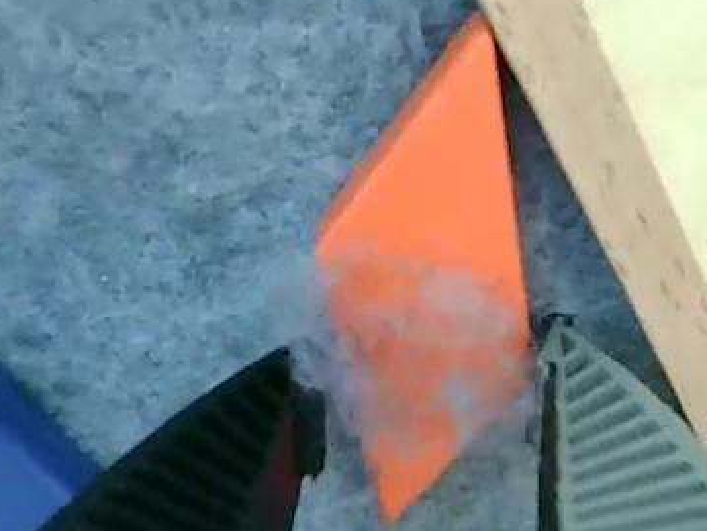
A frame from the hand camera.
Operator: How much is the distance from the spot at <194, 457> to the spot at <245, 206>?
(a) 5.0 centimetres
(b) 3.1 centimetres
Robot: b
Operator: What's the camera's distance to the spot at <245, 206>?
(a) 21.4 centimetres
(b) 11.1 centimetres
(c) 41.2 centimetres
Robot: b
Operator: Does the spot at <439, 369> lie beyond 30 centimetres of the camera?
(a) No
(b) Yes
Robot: a
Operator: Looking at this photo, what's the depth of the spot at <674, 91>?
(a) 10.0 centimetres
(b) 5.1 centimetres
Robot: a
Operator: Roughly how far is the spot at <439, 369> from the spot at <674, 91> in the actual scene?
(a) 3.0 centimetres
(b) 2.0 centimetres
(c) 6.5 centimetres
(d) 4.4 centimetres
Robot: d
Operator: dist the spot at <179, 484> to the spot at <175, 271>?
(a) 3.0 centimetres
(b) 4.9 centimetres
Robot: a
